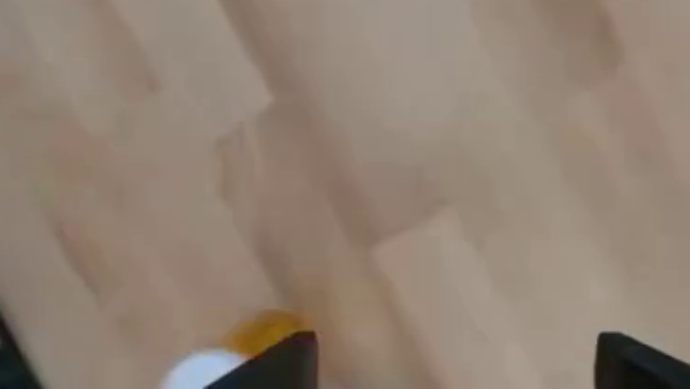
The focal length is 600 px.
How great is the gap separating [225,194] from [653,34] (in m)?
0.199

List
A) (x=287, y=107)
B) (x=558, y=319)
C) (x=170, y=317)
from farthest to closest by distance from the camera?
1. (x=170, y=317)
2. (x=287, y=107)
3. (x=558, y=319)

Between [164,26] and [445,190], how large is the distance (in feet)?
0.487

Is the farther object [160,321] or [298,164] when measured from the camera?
[160,321]

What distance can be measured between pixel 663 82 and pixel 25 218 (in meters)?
0.310

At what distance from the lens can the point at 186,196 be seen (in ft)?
0.985

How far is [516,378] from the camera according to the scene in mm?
267

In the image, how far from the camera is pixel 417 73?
0.866 ft

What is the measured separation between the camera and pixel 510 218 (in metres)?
0.260

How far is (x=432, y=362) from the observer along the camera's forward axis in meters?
0.276

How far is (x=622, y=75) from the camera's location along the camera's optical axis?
241 millimetres

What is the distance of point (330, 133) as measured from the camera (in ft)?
0.910

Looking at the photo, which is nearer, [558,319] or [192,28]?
[558,319]

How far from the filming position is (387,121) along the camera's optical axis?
0.270 meters

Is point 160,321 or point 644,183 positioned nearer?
point 644,183

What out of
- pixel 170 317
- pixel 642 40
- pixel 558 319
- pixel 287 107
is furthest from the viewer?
pixel 170 317

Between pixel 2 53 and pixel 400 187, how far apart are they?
8.10 inches

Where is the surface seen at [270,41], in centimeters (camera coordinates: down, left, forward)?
(-6.7, 3.2, 28.0)

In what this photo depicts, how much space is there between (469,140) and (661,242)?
0.093 metres

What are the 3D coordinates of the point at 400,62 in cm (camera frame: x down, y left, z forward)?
(-5.6, -2.5, 26.5)

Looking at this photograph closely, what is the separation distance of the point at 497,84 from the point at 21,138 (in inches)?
9.23

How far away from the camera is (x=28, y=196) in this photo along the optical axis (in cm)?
32.4

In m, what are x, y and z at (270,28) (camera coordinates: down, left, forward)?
(-0.072, 0.032, 0.280)
